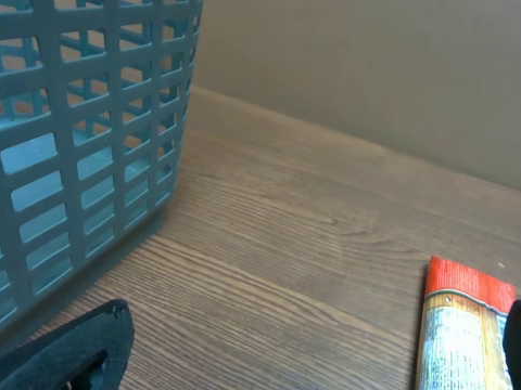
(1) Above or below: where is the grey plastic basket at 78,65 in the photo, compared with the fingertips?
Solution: above
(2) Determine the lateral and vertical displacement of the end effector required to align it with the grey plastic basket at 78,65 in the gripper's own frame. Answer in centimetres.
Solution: 11.3 cm to the left; 5.5 cm up
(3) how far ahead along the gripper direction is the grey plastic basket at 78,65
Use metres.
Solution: approximately 0.110 m
